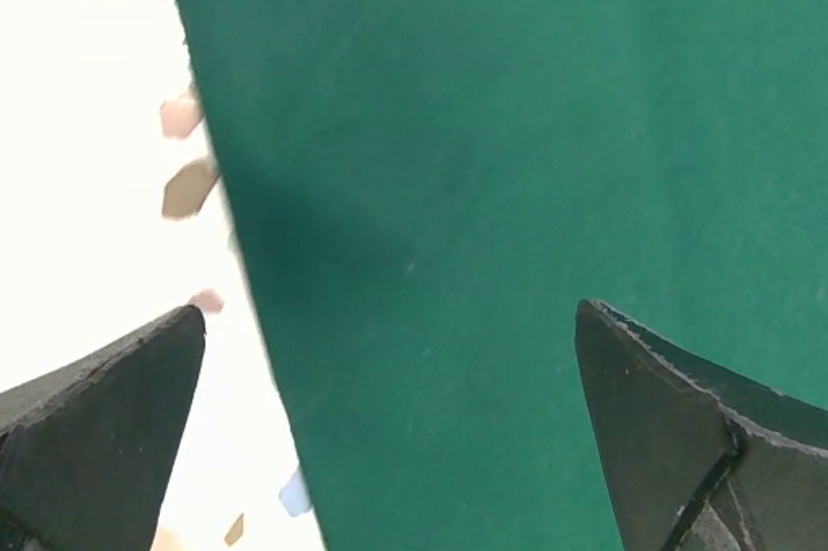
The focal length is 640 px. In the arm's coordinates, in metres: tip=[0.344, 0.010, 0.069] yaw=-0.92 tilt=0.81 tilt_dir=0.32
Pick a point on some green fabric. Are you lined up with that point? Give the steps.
Green fabric: pixel (509, 93)
Spot straight below the gripper: (339, 271)
Offset right in the image ≈ 0.059 m
Offset up in the image ≈ 0.057 m
Image right, in the arm's axes = (cos(yaw), sin(yaw)) = (cos(-0.92), sin(-0.92)) = (0.606, -0.796)
Image up, in the arm's axes = (-sin(yaw), cos(yaw)) = (0.796, 0.606)
Move = offset right × image right + offset up × image up = 0.059 × (0.606, -0.796) + 0.057 × (0.796, 0.606) = (0.081, -0.012) m
Target = tip + move = (0.344, 0.010) + (0.081, -0.012) = (0.425, -0.002) m
Length of the move = √(0.081² + (-0.012)²) = 0.082 m
Lined up (within 0.02 m)? 0.082 ≥ 0.02, so no
